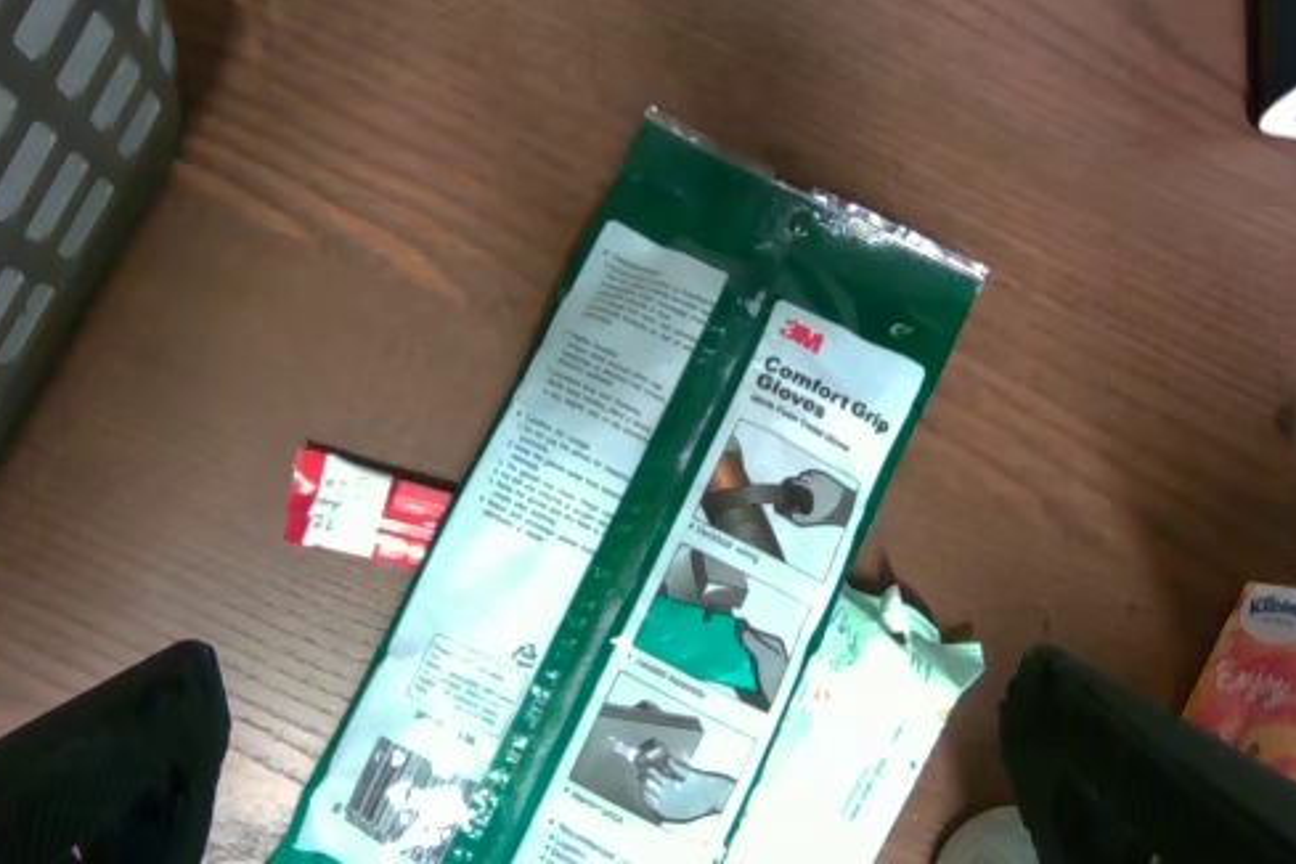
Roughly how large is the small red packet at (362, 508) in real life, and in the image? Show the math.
Real span ≈ 5.2 cm
Endpoints: (292, 491), (436, 527)
Span in pixels = sqrt((436 - 292)^2 + (527 - 491)^2) = 148 px
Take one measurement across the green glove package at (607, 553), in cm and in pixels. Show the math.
Real span ≈ 13.0 cm
Endpoints: (466, 482), (809, 654)
Span in pixels = sqrt((809 - 466)^2 + (654 - 482)^2) = 384 px
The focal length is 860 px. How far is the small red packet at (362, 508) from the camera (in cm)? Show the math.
Depth = focal length * real span / span in pixels = 860 * 5.2 / 148 = 30.2 cm
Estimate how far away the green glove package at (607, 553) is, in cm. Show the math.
Depth = focal length * real span / span in pixels = 860 * 13.0 / 384 = 29.1 cm
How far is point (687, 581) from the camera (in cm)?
29.1
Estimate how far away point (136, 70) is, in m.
0.245
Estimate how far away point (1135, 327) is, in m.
0.355
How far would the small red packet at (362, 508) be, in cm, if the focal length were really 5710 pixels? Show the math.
Depth = focal length * real span / span in pixels = 5710 * 5.2 / 148 = 200.6 cm
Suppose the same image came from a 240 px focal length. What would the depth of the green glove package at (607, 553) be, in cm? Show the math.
Depth = focal length * real span / span in pixels = 240 * 13.0 / 384 = 8.1 cm
